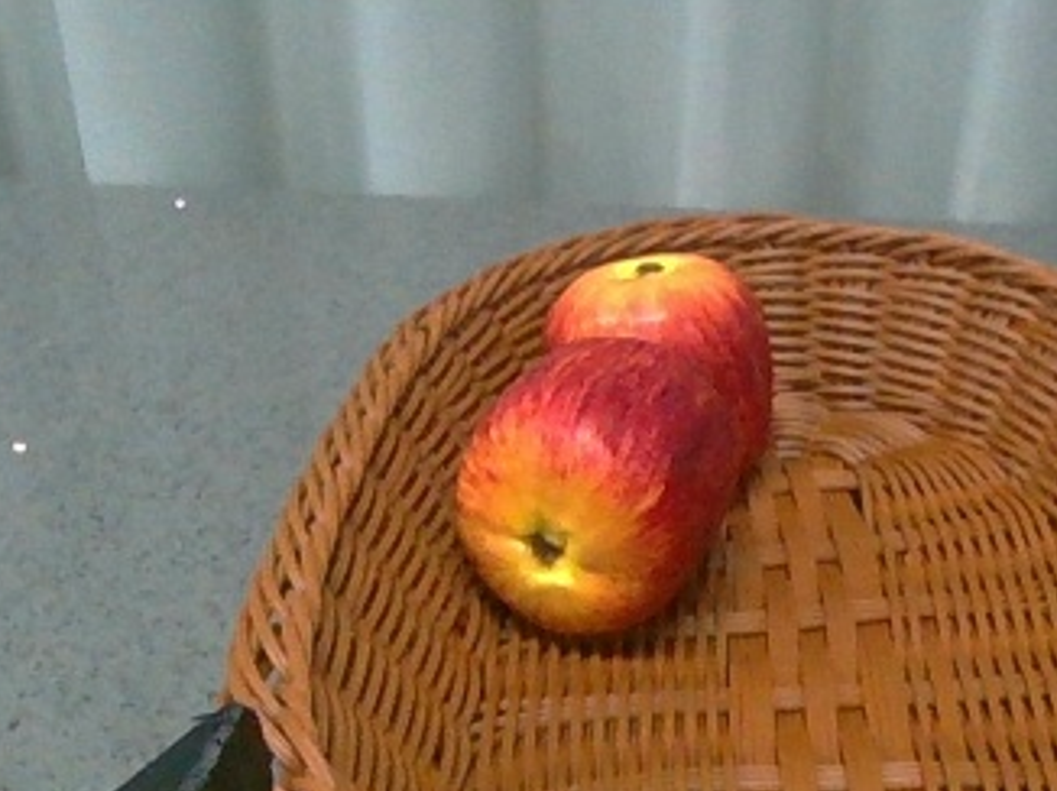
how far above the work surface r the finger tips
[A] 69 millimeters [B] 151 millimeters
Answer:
B
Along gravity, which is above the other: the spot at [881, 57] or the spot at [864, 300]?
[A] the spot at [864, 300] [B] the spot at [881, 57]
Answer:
B
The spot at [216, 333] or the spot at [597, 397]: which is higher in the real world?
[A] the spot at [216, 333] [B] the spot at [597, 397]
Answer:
B
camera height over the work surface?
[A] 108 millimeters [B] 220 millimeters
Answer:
B
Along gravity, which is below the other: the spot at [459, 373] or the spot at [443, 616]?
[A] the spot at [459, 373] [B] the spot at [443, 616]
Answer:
B
